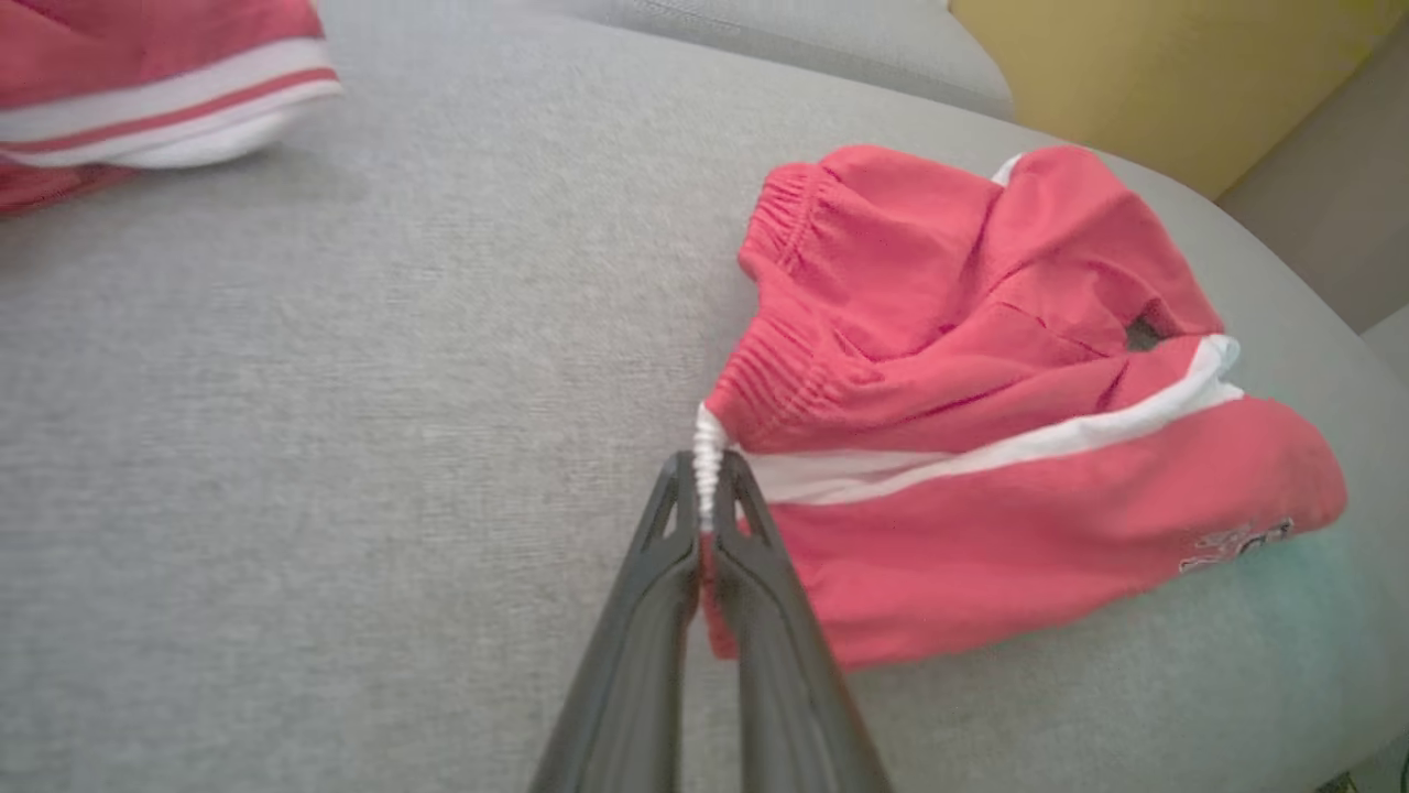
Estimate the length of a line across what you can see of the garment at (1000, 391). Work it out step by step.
Real size ≈ 17.5 cm
Edge pixels: (912, 156), (1083, 614)
Size in the image = √((1083 − 912)² + (614 − 156)²) = 489 px
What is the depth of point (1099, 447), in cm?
16.8
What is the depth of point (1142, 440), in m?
0.180
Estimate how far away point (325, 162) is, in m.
0.184
